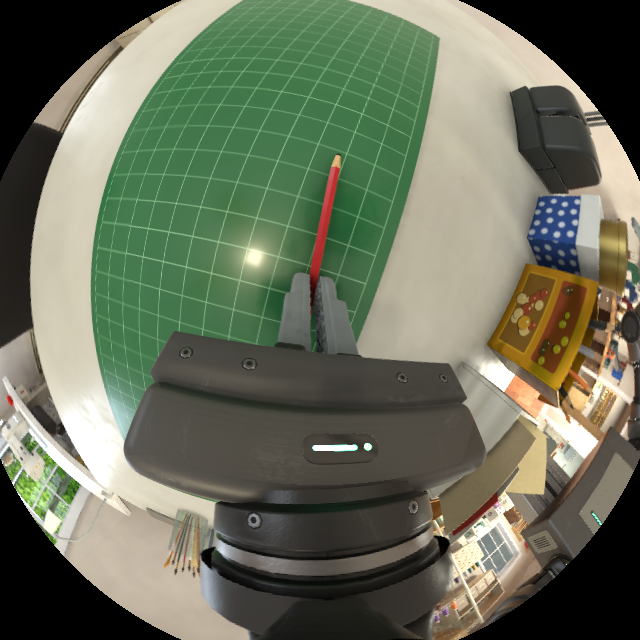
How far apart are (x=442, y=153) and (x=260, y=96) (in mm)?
182

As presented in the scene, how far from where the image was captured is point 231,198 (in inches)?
5.32

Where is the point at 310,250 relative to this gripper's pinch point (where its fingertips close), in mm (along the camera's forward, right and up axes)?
(7, -1, 30)

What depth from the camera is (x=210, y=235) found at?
0.142 m

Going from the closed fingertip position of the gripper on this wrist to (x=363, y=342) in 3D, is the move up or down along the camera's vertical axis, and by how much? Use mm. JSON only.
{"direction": "down", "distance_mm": 45}

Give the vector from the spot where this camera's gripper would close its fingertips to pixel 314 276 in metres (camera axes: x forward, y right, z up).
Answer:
(-0.006, 0.002, 0.006)

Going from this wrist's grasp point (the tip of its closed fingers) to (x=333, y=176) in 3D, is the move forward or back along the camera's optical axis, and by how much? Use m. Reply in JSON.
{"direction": "back", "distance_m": 0.029}

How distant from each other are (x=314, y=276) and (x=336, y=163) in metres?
0.085

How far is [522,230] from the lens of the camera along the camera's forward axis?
0.175 meters

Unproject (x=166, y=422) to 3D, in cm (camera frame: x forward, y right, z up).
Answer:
(3.6, -3.6, -2.4)

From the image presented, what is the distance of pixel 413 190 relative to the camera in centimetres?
15.1

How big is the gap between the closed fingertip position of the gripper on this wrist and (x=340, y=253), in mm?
38

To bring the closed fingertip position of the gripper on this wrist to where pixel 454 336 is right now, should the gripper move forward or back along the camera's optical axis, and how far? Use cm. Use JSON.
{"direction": "forward", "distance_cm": 5.7}

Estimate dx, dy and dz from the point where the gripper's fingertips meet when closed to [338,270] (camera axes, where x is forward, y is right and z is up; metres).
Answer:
(0.015, 0.021, 0.016)

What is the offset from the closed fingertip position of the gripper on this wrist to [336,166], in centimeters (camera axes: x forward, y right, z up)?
(-3.1, 1.7, 8.4)

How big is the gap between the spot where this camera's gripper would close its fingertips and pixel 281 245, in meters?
0.041

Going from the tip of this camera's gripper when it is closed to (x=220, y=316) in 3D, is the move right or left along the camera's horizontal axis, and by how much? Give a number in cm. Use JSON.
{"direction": "left", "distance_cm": 7.8}

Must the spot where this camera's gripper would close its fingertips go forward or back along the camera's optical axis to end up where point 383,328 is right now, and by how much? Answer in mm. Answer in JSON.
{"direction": "forward", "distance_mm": 40}

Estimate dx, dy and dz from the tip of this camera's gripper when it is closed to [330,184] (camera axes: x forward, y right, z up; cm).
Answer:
(-2.6, 1.3, 7.0)
